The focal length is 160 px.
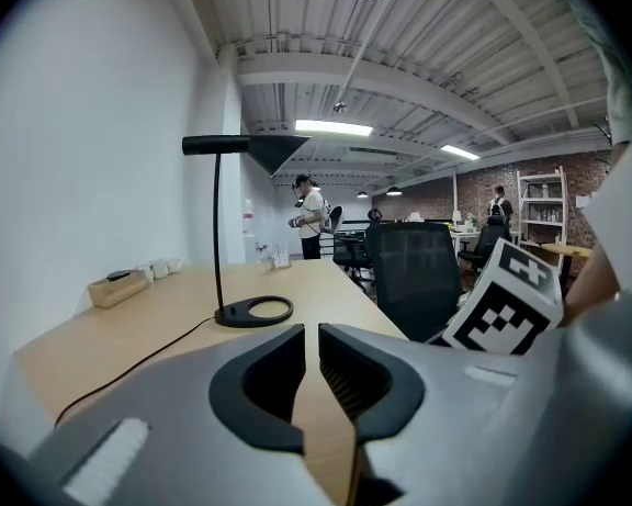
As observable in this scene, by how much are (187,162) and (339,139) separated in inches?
126.42

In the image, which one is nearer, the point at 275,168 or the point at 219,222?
the point at 275,168

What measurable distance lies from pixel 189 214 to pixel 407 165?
17.171 feet

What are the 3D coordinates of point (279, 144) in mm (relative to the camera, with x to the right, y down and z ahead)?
(-86, -258, 343)

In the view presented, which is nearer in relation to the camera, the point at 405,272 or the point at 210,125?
the point at 405,272

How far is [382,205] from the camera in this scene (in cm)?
498.8

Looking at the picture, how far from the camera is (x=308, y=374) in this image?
239mm

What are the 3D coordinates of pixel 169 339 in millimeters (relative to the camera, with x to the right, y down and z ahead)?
(-328, 202, 275)

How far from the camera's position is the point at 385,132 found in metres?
3.066

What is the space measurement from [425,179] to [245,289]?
6217 mm

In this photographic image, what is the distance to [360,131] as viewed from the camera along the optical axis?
7.038 feet

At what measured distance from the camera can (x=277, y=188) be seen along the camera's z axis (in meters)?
4.677

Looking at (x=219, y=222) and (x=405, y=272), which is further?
(x=219, y=222)

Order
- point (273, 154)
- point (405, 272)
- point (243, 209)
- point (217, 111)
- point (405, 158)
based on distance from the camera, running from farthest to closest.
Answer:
point (405, 158) → point (243, 209) → point (217, 111) → point (405, 272) → point (273, 154)

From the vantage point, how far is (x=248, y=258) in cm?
195.2

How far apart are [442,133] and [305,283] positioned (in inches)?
180.52

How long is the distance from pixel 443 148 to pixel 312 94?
2.688 metres

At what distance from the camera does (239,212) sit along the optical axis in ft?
5.225

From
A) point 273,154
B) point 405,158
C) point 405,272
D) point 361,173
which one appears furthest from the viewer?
point 361,173

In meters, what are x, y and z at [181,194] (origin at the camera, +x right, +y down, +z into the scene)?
(-0.970, -0.416, 0.950)

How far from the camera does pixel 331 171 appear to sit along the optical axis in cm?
457.2

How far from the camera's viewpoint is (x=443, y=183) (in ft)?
13.949

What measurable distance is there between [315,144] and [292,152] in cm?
368.3
